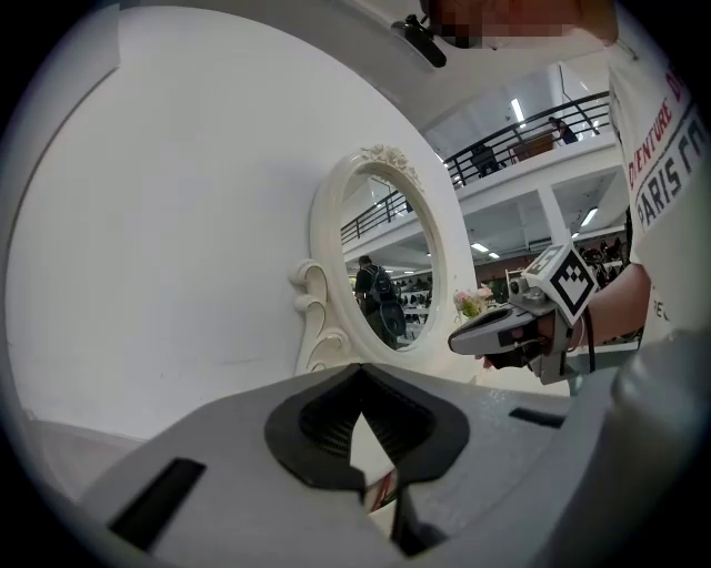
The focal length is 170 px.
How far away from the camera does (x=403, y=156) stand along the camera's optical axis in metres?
0.500

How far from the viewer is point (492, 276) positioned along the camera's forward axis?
5217 millimetres

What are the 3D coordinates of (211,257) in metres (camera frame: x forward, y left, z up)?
(0.234, 0.248, 0.042)

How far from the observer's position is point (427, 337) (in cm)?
51.9

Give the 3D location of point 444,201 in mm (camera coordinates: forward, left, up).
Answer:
(791, -477, 439)

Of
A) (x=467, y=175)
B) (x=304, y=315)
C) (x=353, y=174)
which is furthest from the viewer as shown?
(x=467, y=175)

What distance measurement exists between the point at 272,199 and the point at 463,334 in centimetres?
40.9

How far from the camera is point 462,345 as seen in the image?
0.175 meters

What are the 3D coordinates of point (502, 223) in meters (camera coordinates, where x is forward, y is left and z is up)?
(2.948, -3.283, 1.331)

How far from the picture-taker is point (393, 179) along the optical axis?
1.791 ft

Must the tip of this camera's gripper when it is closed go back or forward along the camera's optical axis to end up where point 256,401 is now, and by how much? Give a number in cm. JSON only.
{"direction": "back", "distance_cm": 5.0}

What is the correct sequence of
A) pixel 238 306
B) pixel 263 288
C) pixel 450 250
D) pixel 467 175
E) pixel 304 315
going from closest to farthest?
pixel 238 306 < pixel 263 288 < pixel 304 315 < pixel 450 250 < pixel 467 175

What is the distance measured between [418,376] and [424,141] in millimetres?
1405

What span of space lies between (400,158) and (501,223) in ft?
13.384

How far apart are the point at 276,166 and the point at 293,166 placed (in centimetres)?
4.3

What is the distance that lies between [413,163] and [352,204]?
53.9 centimetres

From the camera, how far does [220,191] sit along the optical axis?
0.809ft

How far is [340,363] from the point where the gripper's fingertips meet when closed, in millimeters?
225

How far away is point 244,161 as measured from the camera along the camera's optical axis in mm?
273

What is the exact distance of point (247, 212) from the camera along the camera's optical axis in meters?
0.276

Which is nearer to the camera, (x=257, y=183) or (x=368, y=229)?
(x=257, y=183)

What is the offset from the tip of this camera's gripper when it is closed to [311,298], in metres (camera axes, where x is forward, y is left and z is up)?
(0.175, 0.085, 0.025)

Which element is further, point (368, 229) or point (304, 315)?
point (368, 229)

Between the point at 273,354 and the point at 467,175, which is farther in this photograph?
the point at 467,175

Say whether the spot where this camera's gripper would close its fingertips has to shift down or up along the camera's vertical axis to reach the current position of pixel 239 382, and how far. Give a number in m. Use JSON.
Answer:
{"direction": "down", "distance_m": 0.119}

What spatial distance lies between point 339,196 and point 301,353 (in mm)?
330

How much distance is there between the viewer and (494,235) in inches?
147.09
